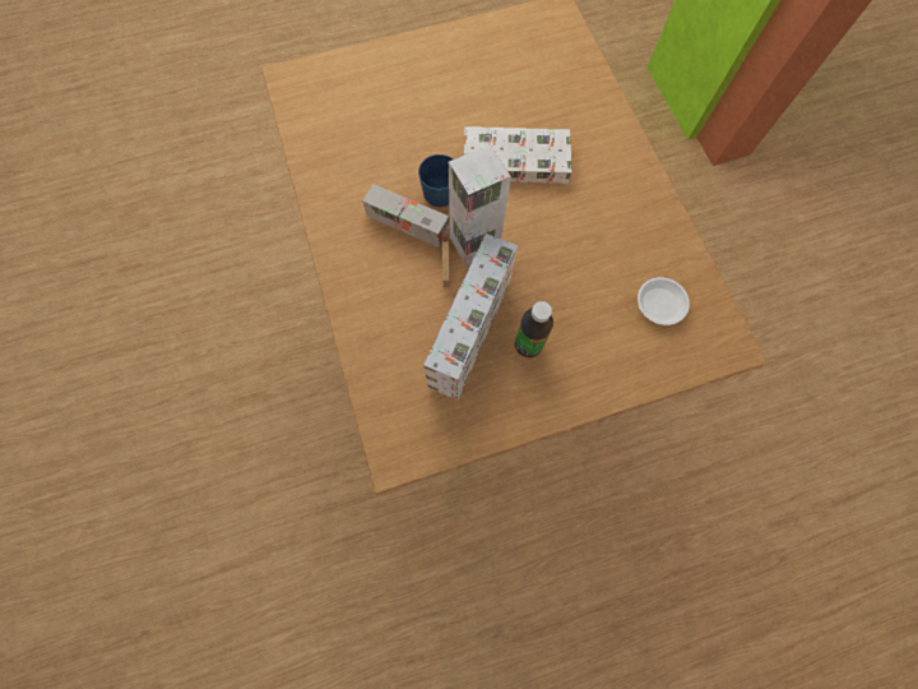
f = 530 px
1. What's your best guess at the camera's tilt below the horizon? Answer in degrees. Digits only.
71
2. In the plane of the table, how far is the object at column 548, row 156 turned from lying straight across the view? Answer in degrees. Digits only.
2
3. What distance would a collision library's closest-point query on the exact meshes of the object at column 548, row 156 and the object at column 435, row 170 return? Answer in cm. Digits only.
1.8
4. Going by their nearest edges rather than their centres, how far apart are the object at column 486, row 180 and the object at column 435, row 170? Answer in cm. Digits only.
6.5
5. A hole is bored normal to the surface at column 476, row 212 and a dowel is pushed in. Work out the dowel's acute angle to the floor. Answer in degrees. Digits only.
0
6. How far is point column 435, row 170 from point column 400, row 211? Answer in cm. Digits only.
13.3
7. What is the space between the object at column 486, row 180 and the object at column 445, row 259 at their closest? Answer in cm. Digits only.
1.4
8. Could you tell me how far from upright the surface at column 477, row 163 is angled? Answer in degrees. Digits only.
90
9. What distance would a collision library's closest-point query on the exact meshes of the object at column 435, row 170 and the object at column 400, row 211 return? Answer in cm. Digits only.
3.3
